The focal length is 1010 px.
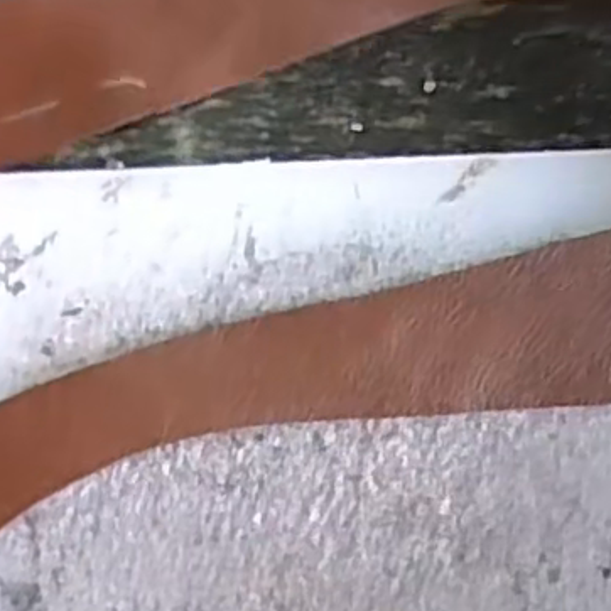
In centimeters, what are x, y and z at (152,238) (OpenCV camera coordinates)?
(-4.9, -2.1, 32.8)

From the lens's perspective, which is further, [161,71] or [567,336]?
[161,71]

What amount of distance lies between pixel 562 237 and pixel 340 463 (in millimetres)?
100

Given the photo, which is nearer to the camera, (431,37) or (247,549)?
(247,549)

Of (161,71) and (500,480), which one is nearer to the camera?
(500,480)

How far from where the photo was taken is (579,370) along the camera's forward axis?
1.008 ft

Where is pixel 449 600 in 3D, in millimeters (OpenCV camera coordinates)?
(44, 89, 303)

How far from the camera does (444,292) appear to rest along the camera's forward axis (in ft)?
1.043

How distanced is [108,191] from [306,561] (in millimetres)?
134

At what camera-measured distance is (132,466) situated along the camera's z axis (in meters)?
0.316

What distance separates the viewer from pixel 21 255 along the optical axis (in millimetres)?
330

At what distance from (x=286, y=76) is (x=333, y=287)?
0.088m

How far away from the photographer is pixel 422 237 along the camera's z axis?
324 mm

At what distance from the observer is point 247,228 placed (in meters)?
0.327

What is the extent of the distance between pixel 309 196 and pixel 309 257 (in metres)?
0.020

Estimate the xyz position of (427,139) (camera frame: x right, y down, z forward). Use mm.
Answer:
(44, -59, 357)

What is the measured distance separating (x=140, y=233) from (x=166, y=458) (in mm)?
72

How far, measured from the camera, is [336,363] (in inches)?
12.35

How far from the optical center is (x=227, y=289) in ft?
1.064

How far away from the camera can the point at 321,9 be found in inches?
14.21
